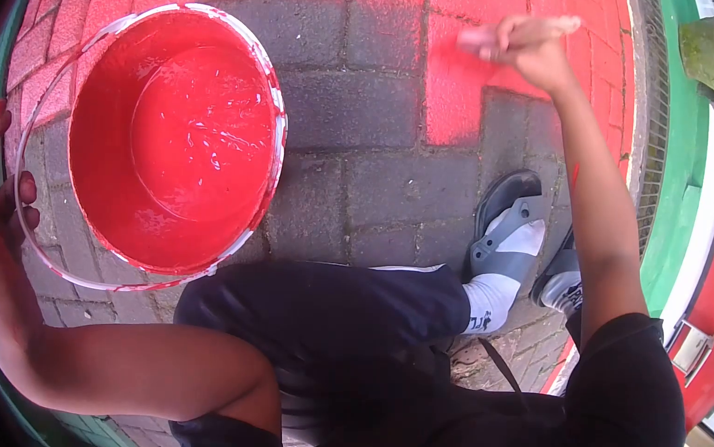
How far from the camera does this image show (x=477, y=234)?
44.1 centimetres

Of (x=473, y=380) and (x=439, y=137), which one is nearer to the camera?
(x=439, y=137)

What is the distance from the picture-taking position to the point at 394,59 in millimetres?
324

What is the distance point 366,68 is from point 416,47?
0.076 m

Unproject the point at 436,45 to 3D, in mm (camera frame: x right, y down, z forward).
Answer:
(101, -247, 327)

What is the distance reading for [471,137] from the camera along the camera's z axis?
38.9cm

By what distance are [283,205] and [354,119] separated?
14.0 cm

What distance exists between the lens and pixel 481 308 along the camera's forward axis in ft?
1.223

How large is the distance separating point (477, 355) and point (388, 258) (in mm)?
410

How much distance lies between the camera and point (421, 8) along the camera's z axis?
1.000 feet

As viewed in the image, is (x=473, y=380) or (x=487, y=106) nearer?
(x=487, y=106)

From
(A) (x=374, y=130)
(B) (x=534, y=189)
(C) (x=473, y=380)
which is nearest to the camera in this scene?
(A) (x=374, y=130)

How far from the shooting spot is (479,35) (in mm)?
264

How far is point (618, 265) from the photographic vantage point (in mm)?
222

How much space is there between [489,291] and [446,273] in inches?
2.79

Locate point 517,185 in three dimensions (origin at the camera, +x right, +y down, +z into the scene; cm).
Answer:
(25.4, -6.0, 40.0)

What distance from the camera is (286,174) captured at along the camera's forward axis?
348 millimetres

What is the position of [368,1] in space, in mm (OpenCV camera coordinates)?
(4, -285, 288)

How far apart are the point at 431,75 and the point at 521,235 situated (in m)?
0.277

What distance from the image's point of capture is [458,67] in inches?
13.47

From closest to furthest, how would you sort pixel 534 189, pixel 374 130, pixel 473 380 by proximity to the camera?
1. pixel 374 130
2. pixel 534 189
3. pixel 473 380

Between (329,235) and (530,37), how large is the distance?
35.1 centimetres
